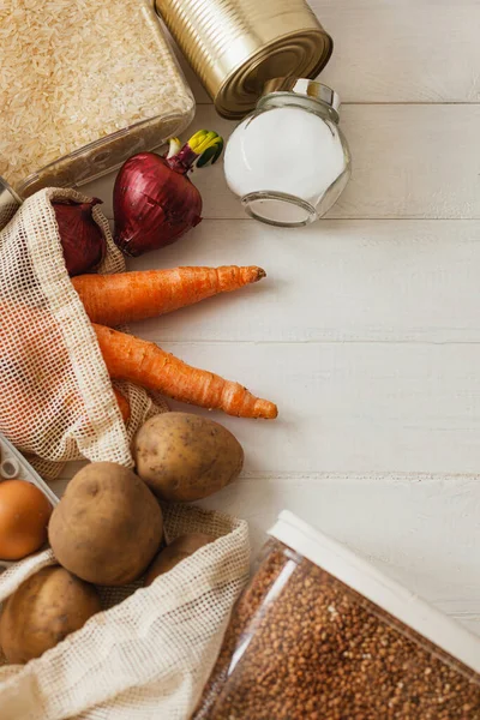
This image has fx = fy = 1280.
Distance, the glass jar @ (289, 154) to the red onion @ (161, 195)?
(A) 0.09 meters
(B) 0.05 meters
(A)
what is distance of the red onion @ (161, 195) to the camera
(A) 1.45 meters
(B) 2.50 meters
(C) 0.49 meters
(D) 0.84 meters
(D)
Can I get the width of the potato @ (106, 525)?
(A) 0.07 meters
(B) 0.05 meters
(A)
